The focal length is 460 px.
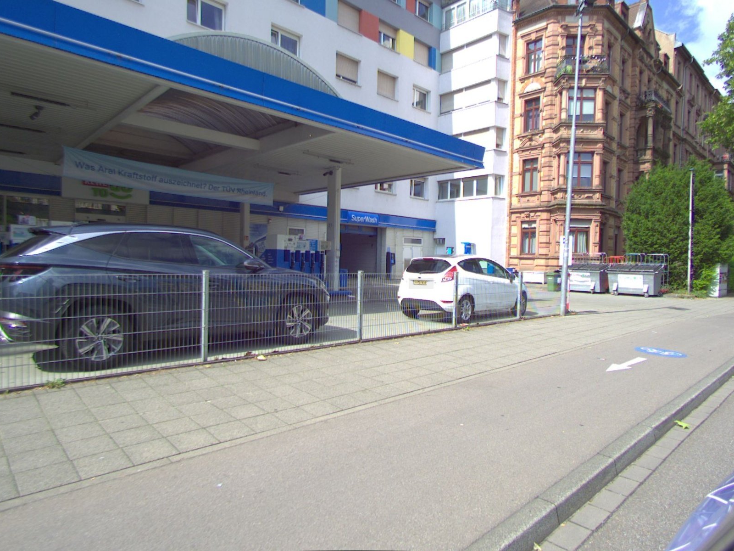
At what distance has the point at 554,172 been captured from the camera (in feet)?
88.1

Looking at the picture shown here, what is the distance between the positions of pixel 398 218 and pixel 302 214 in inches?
289

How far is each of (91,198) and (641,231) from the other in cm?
2431

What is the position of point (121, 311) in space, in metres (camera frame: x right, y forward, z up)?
(-2.80, 5.14, -0.39)

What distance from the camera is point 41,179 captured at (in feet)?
51.3

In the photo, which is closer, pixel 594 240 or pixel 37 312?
pixel 37 312

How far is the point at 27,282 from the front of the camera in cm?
453

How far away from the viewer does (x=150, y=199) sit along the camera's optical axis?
18235mm

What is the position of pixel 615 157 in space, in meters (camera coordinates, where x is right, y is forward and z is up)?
(15.41, 28.59, 7.08)

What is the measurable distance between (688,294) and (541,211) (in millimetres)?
8931

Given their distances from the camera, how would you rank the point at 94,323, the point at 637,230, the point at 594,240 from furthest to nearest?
the point at 594,240 > the point at 637,230 > the point at 94,323

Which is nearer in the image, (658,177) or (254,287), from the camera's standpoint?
(254,287)

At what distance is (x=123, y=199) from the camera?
57.4ft

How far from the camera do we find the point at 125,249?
6.45m

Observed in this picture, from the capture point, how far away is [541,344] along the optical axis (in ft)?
24.9

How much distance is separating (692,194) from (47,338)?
25672 mm

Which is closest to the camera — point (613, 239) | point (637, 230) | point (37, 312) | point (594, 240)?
point (37, 312)

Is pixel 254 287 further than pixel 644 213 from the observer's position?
No

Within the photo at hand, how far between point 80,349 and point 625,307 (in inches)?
581

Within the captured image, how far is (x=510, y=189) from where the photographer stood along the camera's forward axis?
28.5 metres

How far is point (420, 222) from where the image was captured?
98.3 ft

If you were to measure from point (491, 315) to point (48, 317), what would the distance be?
9.07 meters

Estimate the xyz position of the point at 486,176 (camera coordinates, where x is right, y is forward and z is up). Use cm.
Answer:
(746, 2856, 596)
